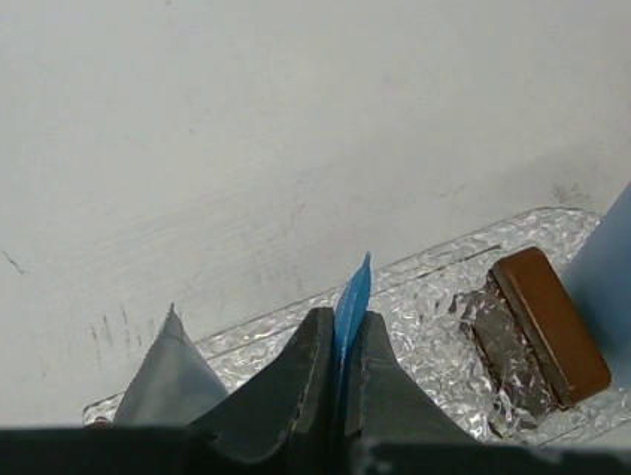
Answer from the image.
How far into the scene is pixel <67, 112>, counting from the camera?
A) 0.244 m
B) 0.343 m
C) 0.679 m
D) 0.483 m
B)
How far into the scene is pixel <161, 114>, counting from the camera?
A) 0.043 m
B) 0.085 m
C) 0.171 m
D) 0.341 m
D)
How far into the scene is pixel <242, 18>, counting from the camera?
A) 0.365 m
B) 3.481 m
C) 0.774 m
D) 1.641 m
A)
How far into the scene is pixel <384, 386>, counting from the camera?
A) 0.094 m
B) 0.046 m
A)
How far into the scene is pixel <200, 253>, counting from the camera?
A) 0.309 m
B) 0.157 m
A)
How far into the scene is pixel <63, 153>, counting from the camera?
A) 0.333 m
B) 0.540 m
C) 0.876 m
A)
